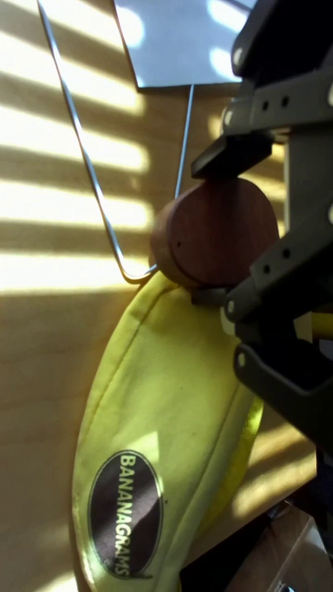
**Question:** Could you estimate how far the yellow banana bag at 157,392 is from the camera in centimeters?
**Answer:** 16.4

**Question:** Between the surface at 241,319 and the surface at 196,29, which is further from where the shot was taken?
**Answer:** surface at 196,29

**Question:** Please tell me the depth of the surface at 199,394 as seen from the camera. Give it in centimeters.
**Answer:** 17.0

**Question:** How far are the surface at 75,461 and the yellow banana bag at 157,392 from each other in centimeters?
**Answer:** 4.7

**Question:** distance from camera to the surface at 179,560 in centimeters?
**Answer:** 16.3

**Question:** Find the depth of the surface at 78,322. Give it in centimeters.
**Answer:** 15.9

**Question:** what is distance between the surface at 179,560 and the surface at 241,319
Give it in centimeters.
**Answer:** 12.9

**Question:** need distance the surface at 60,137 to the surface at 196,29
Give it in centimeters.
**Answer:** 12.0

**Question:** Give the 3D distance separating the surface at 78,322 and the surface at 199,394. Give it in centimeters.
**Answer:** 6.9

